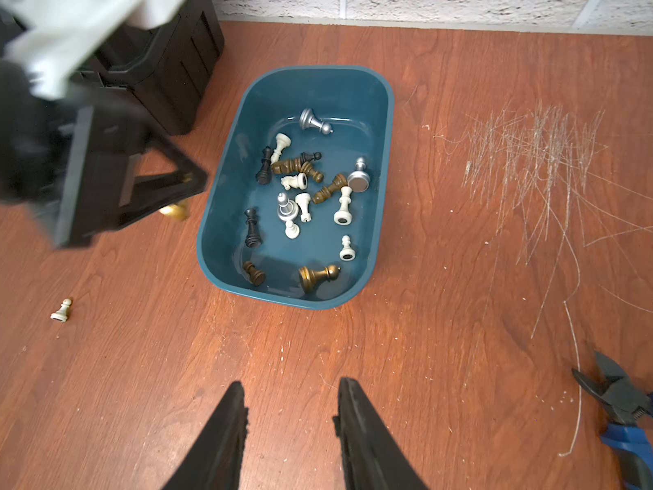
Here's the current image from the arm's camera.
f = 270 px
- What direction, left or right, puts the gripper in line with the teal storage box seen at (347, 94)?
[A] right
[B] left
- A
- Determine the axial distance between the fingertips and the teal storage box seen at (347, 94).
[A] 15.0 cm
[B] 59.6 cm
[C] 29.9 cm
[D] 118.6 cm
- C
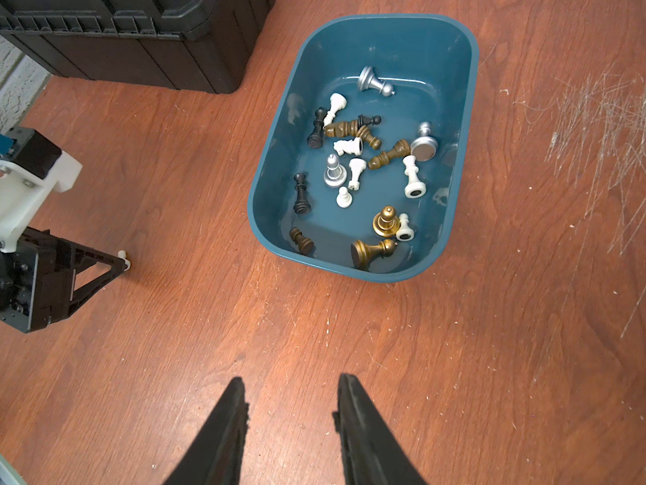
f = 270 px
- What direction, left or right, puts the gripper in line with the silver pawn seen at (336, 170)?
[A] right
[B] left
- A
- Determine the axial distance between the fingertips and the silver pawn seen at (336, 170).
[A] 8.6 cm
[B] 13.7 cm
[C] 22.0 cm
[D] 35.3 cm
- C
